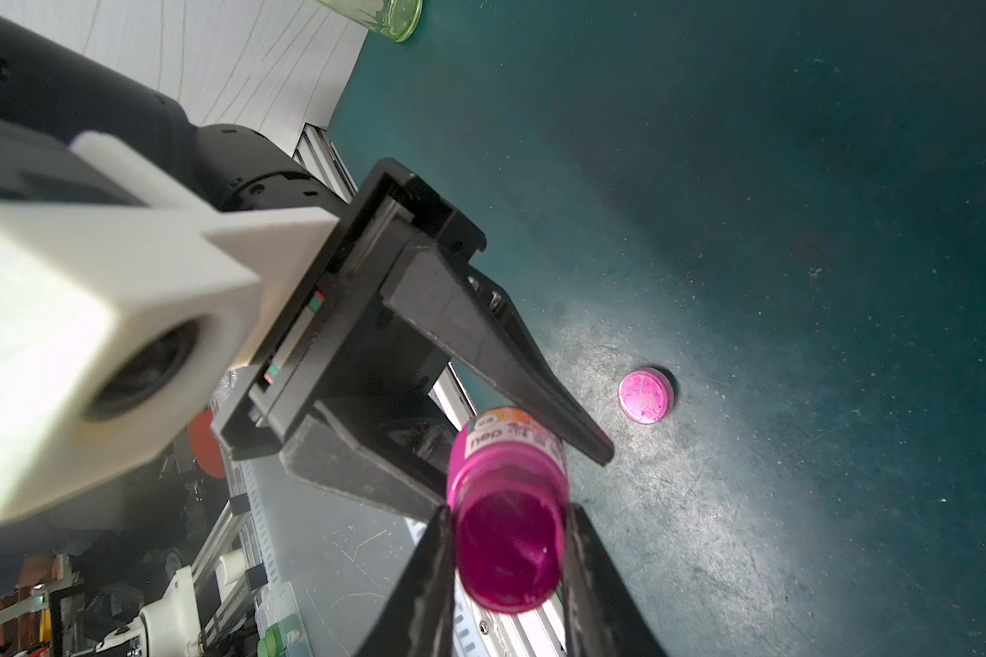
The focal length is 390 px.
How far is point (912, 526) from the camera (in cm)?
18.6
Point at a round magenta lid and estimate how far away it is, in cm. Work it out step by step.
Position in the image: (647, 395)
Endpoints: (620, 406), (676, 385)
Apparent size = √((676 - 620)² + (406 - 385)²) = 60 px
True size ≈ 3.8 cm
Distance = focal length · true size / apparent size = 390 · 3.8 / 60 = 24.7 cm
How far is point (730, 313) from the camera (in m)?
0.236
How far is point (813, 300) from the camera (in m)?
0.212
